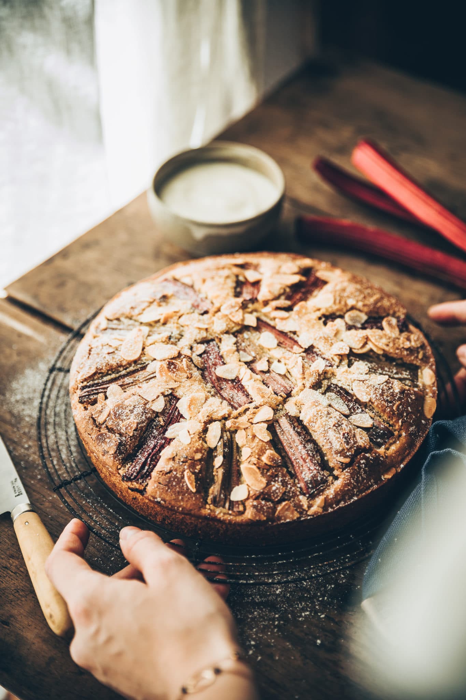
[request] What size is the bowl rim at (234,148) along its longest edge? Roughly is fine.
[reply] approximately 13 cm
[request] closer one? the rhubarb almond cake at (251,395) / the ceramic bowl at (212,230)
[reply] the rhubarb almond cake
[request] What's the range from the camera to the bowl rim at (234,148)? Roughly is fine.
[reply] approximately 62 cm
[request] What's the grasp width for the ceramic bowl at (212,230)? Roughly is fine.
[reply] approximately 12 cm
